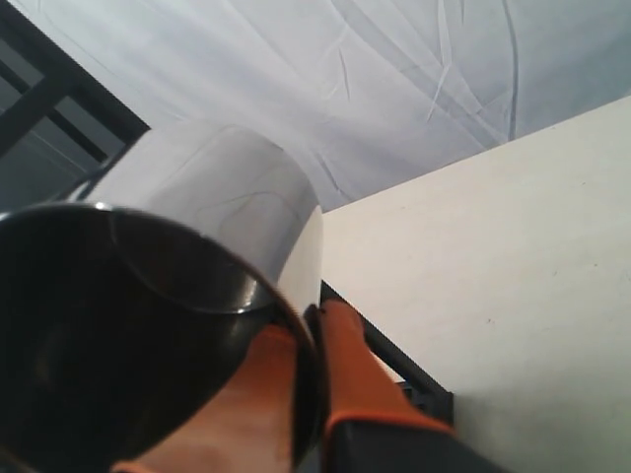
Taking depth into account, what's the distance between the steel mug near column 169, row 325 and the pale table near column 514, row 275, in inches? The distance is about 11.9 in.
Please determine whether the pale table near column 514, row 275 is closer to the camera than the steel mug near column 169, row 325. no
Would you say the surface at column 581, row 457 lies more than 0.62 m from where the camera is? no
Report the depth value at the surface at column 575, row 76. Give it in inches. The surface at column 575, row 76 sits about 20.4 in away.
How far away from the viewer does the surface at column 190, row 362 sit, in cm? 15.8 cm or so.
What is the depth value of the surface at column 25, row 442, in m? About 0.120 m from the camera.
